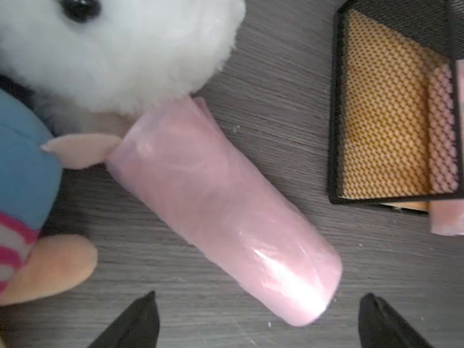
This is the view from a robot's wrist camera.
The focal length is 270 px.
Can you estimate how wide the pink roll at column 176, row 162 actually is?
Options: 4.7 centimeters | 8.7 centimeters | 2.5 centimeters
4.7 centimeters
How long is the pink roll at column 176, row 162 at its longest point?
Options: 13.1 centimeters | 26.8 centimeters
13.1 centimeters
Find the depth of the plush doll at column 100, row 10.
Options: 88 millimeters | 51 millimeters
88 millimeters
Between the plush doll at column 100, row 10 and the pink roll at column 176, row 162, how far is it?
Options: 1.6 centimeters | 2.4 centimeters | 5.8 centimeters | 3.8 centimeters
5.8 centimeters
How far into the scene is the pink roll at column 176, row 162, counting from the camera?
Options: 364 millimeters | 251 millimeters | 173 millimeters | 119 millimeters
119 millimeters
